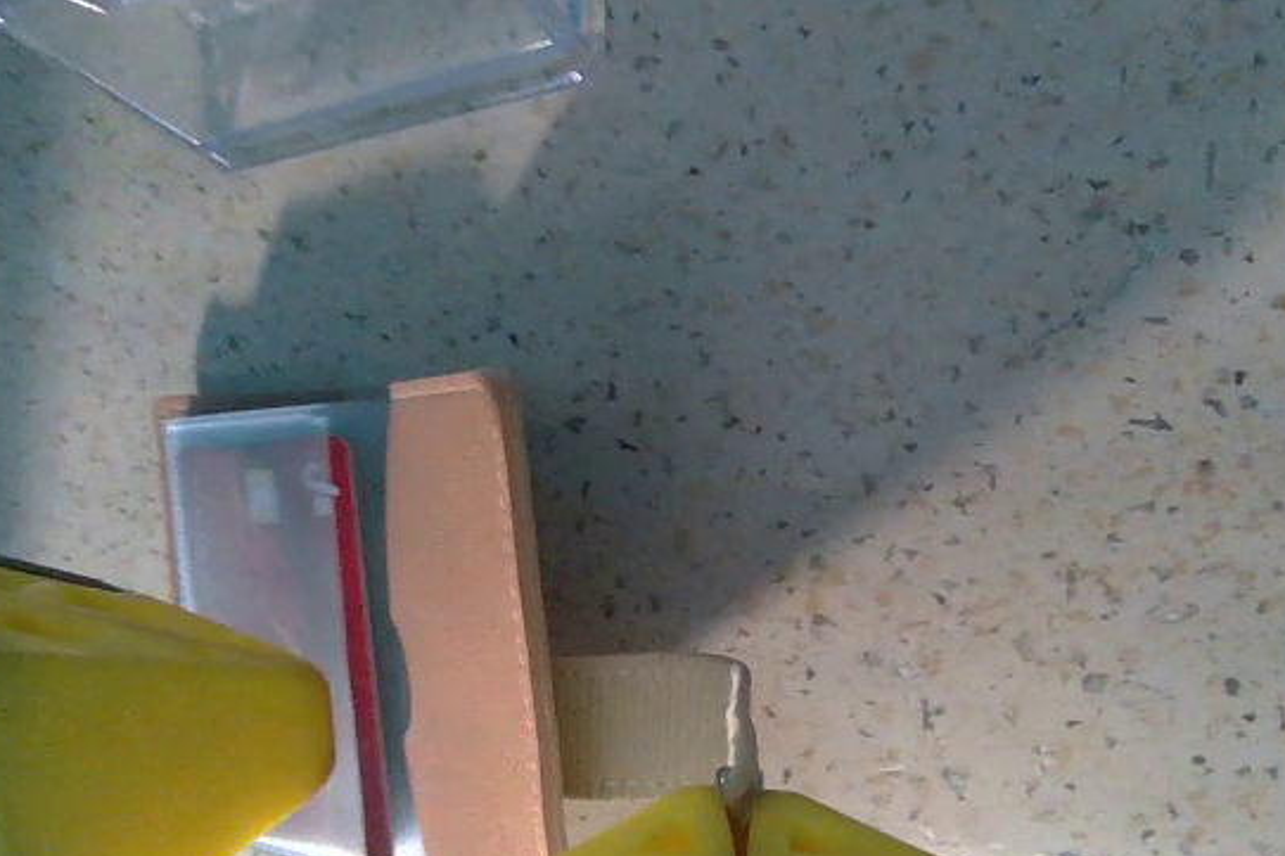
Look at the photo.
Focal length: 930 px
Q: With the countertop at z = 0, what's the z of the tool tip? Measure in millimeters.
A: 61 mm.
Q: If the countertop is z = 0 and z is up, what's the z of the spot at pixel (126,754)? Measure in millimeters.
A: 91 mm.
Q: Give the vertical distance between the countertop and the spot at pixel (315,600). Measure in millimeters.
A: 18 mm.
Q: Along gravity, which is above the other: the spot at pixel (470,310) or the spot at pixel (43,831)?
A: The spot at pixel (43,831).
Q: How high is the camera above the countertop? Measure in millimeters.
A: 141 mm.
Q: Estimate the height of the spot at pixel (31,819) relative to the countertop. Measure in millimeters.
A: 99 mm.
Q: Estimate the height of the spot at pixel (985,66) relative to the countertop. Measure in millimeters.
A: 0 mm.
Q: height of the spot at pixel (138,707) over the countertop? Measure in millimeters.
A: 89 mm.
